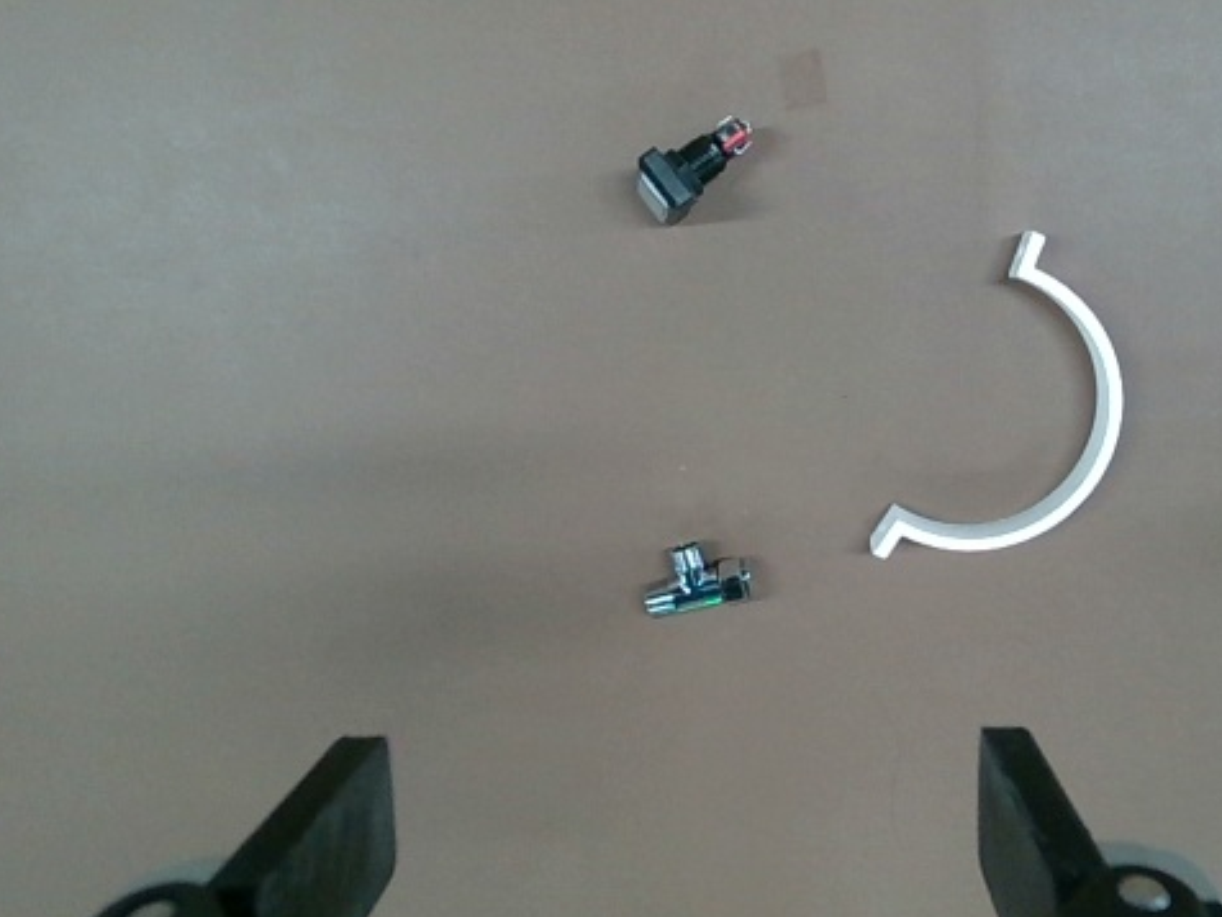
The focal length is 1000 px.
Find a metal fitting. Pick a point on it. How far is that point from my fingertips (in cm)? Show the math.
Where the fingertips would meet: pixel (690, 754), depth: about 16.4 cm
Metal fitting: pixel (697, 586), depth: about 55.5 cm
Ahead = object depth - fingertip depth = 55.5 - 16.4 = 39.1 cm
Right of the fingertips: about -2.1 cm
Down from the fingertips: about 5.4 cm
Total distance = sqrt(ahead^2 + right^2 + down^2) = sqrt(39.1^2 + (-2.1)^2 + 5.4^2) = 39.5 cm
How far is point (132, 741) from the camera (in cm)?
59.8
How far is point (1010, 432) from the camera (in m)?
0.552
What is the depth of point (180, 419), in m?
0.573
